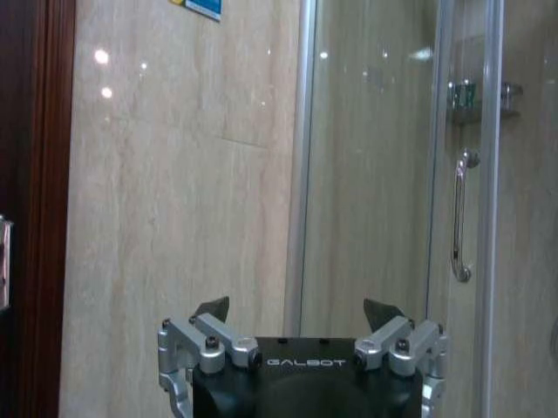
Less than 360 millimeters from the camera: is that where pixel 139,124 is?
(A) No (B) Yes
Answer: A
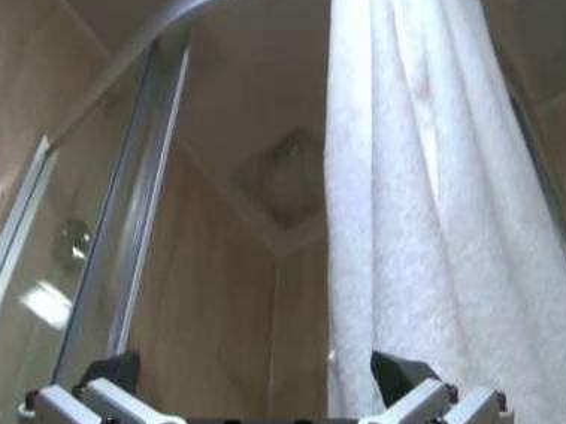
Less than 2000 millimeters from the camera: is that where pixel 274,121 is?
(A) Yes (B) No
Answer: A
